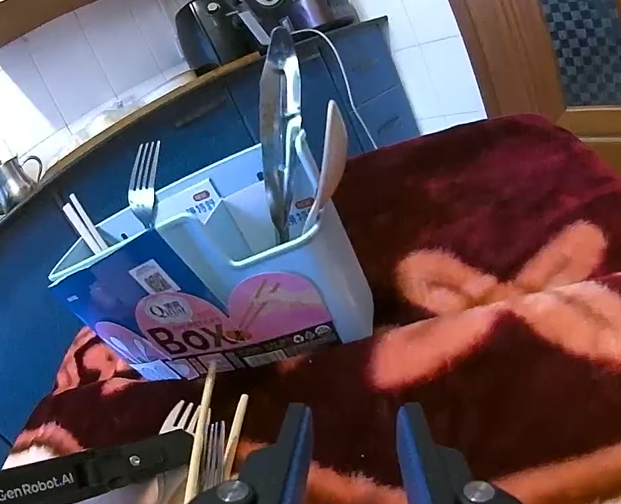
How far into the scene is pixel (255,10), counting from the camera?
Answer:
51.8 in
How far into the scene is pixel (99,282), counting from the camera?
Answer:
8.2 in
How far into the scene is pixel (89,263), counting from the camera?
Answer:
8.1 in
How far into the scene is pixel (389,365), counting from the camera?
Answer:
7.5 in
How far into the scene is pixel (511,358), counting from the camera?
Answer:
6.3 in
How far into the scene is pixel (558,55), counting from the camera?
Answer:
40.2 in
